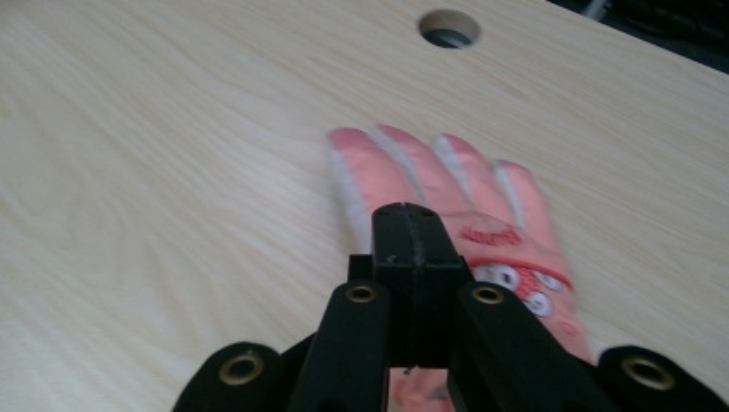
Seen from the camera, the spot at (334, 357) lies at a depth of 6 cm.
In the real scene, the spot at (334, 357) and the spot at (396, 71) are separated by 25 cm, point to point.
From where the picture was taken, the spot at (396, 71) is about 27 cm away.
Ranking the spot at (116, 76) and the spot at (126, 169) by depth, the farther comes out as the spot at (116, 76).
